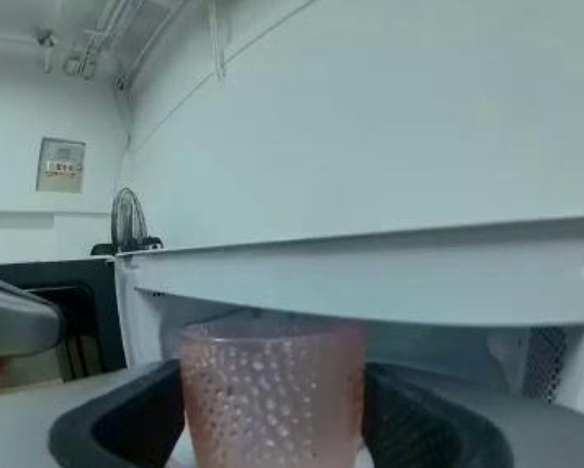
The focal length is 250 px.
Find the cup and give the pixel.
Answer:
(274, 436)

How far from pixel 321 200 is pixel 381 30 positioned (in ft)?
2.194

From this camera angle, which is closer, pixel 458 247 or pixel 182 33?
pixel 458 247

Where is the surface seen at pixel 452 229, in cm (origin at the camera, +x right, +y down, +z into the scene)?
(4.7, -0.1, 6.7)

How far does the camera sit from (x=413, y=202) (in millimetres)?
700

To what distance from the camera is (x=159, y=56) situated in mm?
1818

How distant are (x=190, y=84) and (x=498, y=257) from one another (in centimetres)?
188.0

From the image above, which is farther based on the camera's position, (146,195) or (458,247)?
(146,195)

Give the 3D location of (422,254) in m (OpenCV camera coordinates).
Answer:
(0.040, 0.006, 0.072)

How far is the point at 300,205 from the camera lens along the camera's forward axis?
0.944 m

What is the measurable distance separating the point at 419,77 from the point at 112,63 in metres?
2.780

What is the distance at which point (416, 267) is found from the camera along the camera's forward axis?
0.073 m

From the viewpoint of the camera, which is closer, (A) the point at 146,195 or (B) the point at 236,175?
(B) the point at 236,175

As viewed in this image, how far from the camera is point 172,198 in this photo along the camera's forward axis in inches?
61.77

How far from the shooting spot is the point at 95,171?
198.6 cm

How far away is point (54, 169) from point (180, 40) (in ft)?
5.356

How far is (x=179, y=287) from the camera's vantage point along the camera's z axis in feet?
0.480

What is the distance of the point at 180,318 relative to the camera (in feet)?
0.788
